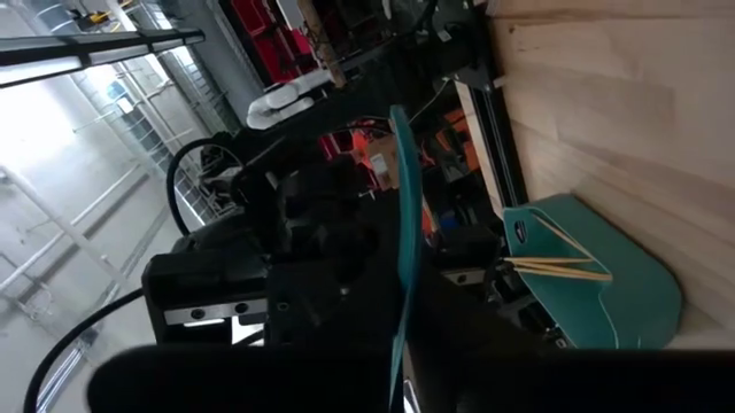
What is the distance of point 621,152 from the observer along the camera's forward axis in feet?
1.105

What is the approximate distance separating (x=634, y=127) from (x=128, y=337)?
10.788 ft

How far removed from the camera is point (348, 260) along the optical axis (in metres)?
0.200

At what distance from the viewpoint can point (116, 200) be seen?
9.914ft

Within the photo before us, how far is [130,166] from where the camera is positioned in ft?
10.801

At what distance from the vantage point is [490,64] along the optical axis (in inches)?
18.99

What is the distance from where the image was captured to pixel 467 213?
111.89 inches

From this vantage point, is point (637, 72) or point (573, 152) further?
point (573, 152)

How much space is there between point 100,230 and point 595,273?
129.07 inches

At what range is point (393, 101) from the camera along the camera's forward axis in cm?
47.9

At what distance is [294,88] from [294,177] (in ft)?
7.267

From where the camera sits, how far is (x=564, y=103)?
0.388m

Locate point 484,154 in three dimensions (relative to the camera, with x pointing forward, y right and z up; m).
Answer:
(0.705, 0.217, 0.106)

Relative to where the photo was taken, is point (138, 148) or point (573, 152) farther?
point (138, 148)

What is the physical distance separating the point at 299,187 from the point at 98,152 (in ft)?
11.377

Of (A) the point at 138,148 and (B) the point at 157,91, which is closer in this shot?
(A) the point at 138,148

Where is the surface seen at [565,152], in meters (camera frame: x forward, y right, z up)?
(0.430, 0.227, 0.067)
